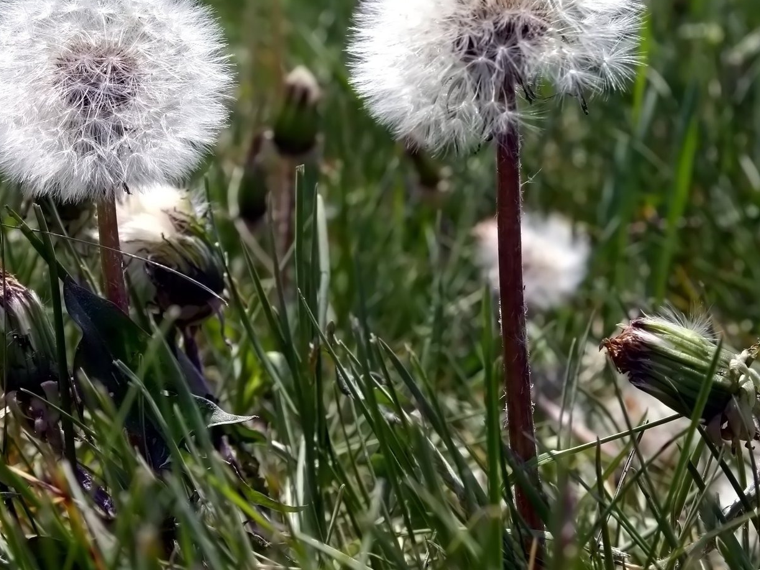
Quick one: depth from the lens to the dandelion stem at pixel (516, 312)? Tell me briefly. About 0.276 m.
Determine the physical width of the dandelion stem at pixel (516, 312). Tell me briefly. My estimate is 0.004 m.
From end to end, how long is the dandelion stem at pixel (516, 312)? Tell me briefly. Best guess, 0.070 m.
